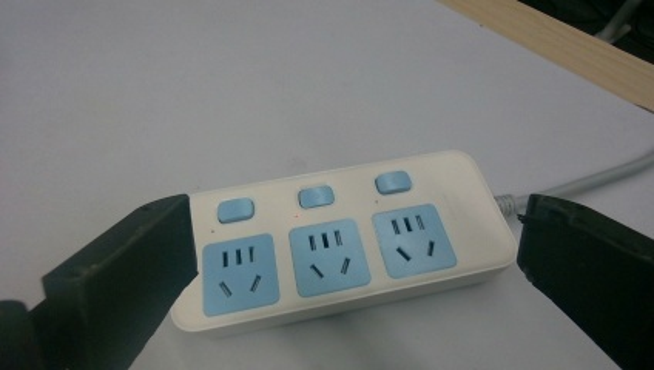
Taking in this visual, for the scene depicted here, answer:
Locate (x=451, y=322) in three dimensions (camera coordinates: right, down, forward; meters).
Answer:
(0.063, 0.070, 0.169)

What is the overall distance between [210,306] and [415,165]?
0.411 feet

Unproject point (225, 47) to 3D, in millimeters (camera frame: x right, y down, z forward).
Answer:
(-87, -119, 289)

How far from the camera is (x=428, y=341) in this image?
6.50 inches

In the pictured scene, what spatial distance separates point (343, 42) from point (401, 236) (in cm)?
19.6

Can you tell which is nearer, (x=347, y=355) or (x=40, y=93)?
(x=347, y=355)

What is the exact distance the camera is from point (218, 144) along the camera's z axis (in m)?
0.233

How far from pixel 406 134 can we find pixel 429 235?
93mm

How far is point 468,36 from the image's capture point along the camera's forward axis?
0.291 metres

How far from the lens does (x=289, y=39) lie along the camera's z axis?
0.293 meters

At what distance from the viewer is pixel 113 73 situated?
274 millimetres

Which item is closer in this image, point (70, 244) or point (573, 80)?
point (70, 244)

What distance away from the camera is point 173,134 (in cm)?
23.8

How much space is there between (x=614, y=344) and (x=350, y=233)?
108 millimetres

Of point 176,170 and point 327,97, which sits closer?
point 176,170

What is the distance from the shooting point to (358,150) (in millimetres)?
228

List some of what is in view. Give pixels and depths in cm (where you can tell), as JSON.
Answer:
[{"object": "cable", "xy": [586, 181]}, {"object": "strip", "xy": [338, 238], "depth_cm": 16.4}]

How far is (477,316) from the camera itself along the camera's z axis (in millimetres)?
171
